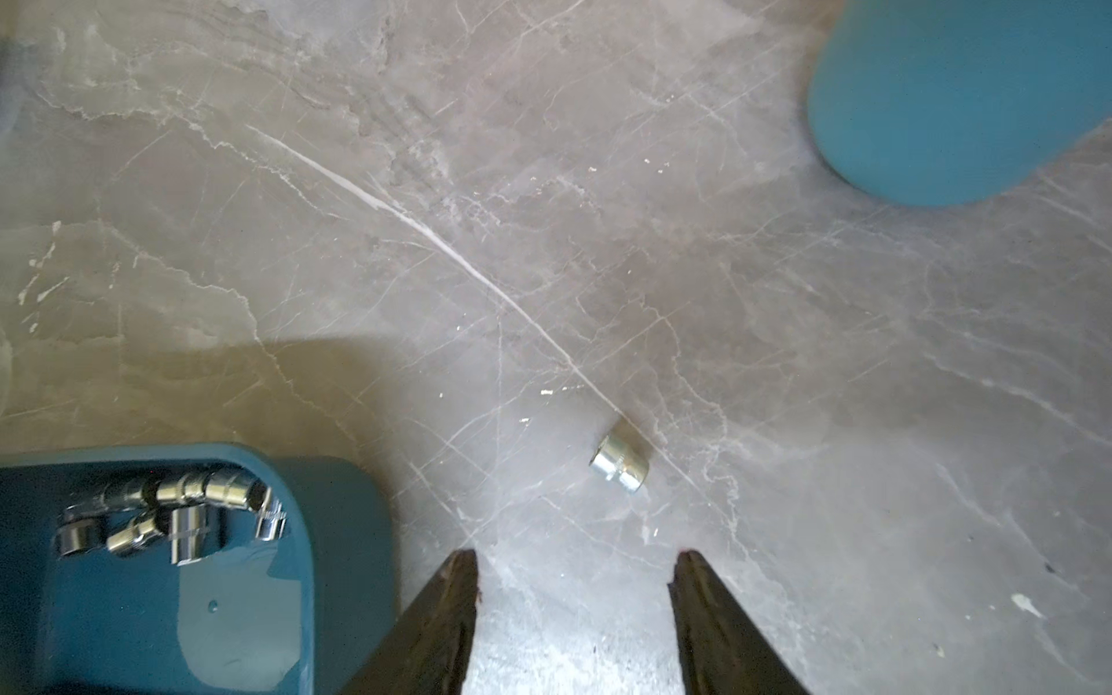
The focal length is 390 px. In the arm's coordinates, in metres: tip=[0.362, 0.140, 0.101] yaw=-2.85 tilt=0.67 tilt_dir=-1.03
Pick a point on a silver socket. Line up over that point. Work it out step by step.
Silver socket: at (615, 461)
Going straight down, the gripper lands at: (602, 500)
Offset right in the image ≈ 0.007 m
Offset up in the image ≈ 0.018 m
Image right, in the arm's axes = (cos(yaw), sin(yaw)) = (cos(-2.85), sin(-2.85)) = (-0.958, -0.287)
Image up, in the arm's axes = (-sin(yaw), cos(yaw)) = (0.287, -0.958)
Move = offset right × image right + offset up × image up = 0.007 × (-0.958, -0.287) + 0.018 × (0.287, -0.958) = (-0.002, -0.019) m
Target = tip + move = (0.362, 0.140) + (-0.002, -0.019) = (0.360, 0.121) m
Distance to move = √((-0.002)² + (-0.019)²) = 0.019 m
Lined up before the move (within 0.02 m)? 0.019 < 0.02, so yes
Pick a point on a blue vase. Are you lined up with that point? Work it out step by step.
Blue vase: at (955, 90)
Going straight down, the gripper lands at: (602, 500)
Offset right in the image ≈ 0.127 m
Offset up in the image ≈ 0.136 m
Image right, in the arm's axes = (cos(yaw), sin(yaw)) = (cos(-2.85), sin(-2.85)) = (-0.958, -0.287)
Image up, in the arm's axes = (-sin(yaw), cos(yaw)) = (0.287, -0.958)
Move = offset right × image right + offset up × image up = 0.127 × (-0.958, -0.287) + 0.136 × (0.287, -0.958) = (-0.083, -0.167) m
Target = tip + move = (0.362, 0.140) + (-0.083, -0.167) = (0.279, -0.027) m
Distance to move = √((-0.083)² + (-0.167)²) = 0.186 m
Lined up (within 0.02 m)? 0.186 ≥ 0.02, so no
